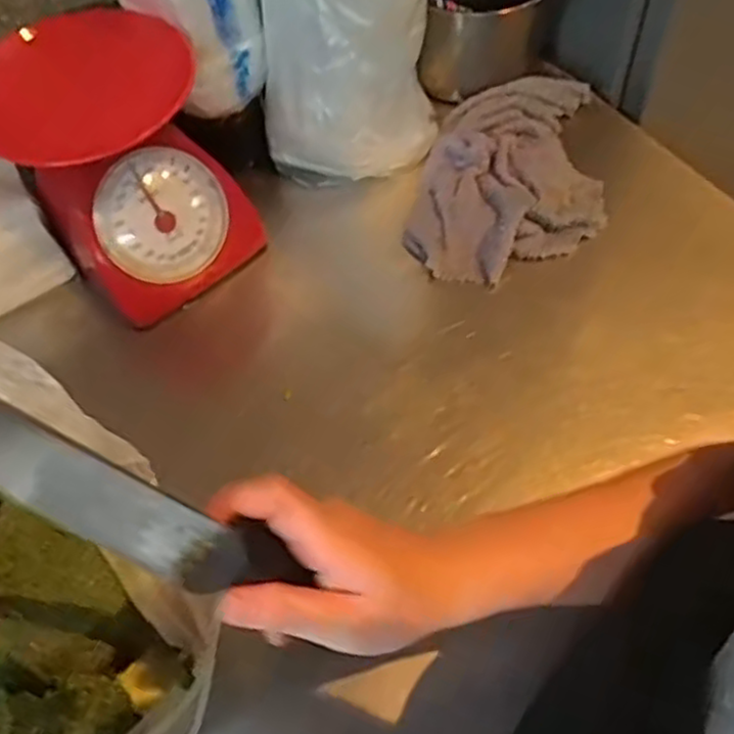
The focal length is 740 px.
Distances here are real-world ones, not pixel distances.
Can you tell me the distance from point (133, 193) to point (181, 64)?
0.345 feet

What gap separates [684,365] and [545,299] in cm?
11.6

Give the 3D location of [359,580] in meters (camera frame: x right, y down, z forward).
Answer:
(-0.003, 0.088, 0.311)

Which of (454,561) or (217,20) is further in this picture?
(217,20)

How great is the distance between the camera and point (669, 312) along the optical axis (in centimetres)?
57.0

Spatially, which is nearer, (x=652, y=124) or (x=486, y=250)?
(x=486, y=250)

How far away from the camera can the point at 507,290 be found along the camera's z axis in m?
0.600

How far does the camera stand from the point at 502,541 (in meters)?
0.370

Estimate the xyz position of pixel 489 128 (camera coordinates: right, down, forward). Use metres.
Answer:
(0.114, -0.222, 0.678)

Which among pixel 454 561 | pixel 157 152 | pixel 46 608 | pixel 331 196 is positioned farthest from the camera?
pixel 331 196

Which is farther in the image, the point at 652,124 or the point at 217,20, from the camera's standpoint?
the point at 652,124

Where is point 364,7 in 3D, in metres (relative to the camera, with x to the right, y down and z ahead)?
(-0.002, -0.255, 0.516)

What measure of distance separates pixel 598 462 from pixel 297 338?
45.6 cm

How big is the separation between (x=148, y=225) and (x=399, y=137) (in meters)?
0.230

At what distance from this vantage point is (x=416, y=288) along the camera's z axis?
0.827 metres

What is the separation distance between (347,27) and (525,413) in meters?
0.317

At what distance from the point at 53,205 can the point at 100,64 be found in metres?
0.123

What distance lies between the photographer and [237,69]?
1.947ft

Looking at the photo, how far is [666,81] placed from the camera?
2.944 feet

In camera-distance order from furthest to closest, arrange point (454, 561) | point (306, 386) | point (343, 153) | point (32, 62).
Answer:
point (306, 386) > point (343, 153) > point (32, 62) > point (454, 561)

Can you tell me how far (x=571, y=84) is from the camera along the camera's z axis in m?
0.684

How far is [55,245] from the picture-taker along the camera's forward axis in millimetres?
596

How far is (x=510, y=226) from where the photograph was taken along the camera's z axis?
605 millimetres
